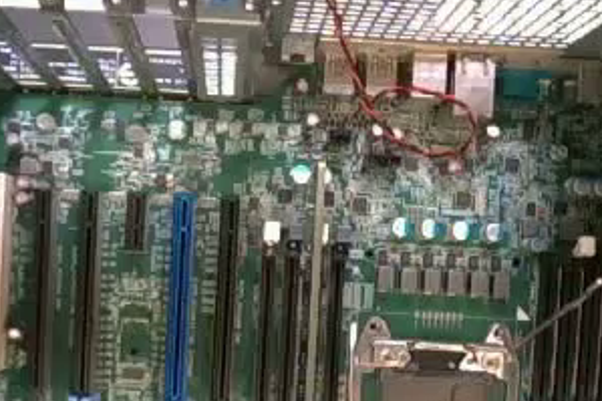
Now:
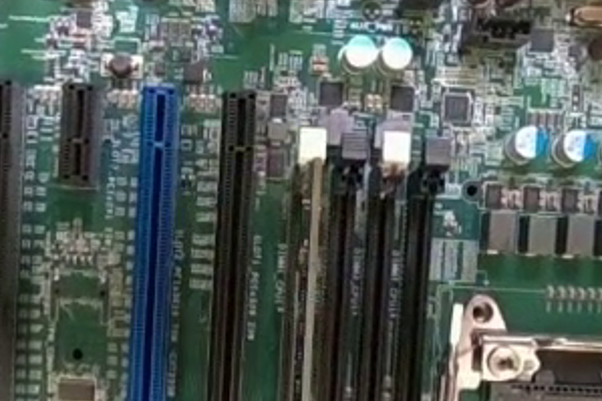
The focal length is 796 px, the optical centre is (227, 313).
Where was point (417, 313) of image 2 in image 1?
[336, 327]
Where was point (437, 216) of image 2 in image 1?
[349, 269]
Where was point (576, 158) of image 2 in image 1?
[429, 235]
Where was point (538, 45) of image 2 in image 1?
[409, 167]
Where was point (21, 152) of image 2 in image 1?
[101, 231]
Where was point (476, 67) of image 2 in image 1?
[372, 180]
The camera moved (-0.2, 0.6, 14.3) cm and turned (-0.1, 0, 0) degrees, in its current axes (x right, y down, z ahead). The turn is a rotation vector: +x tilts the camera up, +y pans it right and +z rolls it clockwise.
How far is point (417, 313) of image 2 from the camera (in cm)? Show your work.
Same point in image 1: (336, 327)
Lens distortion: small
Corrected for the turn = (336, 327) rotated by (0.1, 0, 0) degrees = (336, 326)
Shift in x = 336 - 417 = -81 px
Pixels from centre = 336 - 227 = 109 px
Depth = (focal length × move right - pixels from centre × move ahead) / shift = (796 × (-0.2) - 109 × 14.3) / (-81) = (-159.2 - 1558.7) / (-81) = -1717.9 / (-81) = 21.2 cm
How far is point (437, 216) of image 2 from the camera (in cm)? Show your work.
Same point in image 1: (349, 269)
Lens distortion: small
Corrected for the turn = (349, 269) rotated by (0.1, 0, 0) degrees = (349, 268)
Shift in x = 349 - 437 = -88 px
Pixels from centre = 349 - 227 = 122 px
Depth = (focal length × move right - pixels from centre × move ahead) / shift = (796 × (-0.2) - 122 × 14.3) / (-88) = (-159.2 - 1744.6) / (-88) = -1903.8 / (-88) = 21.6 cm
